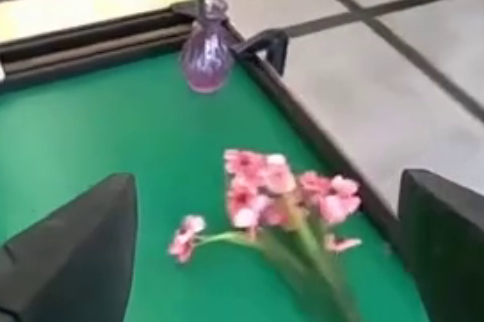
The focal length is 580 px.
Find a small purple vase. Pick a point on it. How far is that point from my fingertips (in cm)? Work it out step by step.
Where the fingertips would meet: at (260, 202), depth ≈ 10.9 cm
Small purple vase: at (209, 56), depth ≈ 65.0 cm
Forward = object depth - fingertip depth = 65.0 - 10.9 = 54.1 cm
Right of the fingertips ≈ -0.5 cm
Down from the fingertips ≈ -7.3 cm
Total distance = √(forward² + right² + down²) = √(54.1² + (-0.5)² + (-7.3)²) = 54.6 cm
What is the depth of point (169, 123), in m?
0.649
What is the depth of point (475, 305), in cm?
7.9
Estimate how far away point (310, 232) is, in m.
0.517
